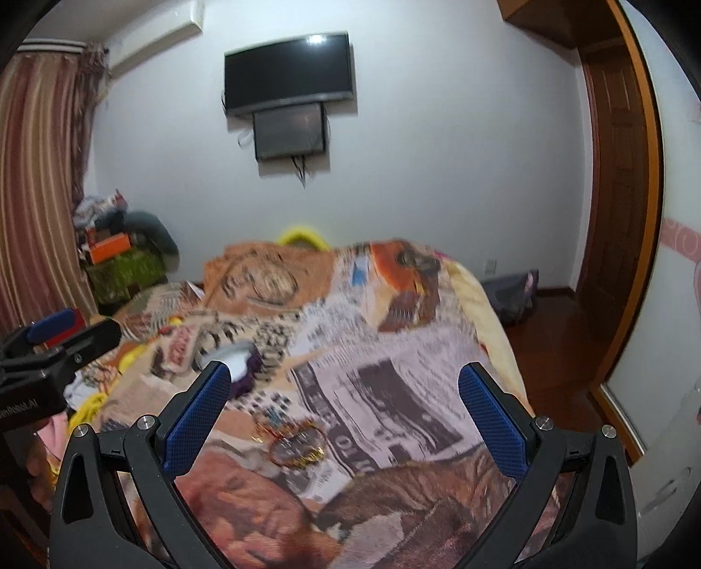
Q1. The box at (239, 363) or the spot at pixel (231, 74), which one's closer?
(a) the box at (239, 363)
(b) the spot at pixel (231, 74)
A1. a

Q2. is the spot at pixel (554, 180) closer than 70cm to the camera
(a) Yes
(b) No
A2. b

Q3. How far from the camera would you say the spot at pixel (164, 304) is?
(a) 212cm
(b) 101cm
A3. b

Q4. Tell me the distance from the viewpoint to the spot at pixel (411, 168).
(a) 207cm
(b) 309cm
(c) 92cm
(d) 138cm
A4. d

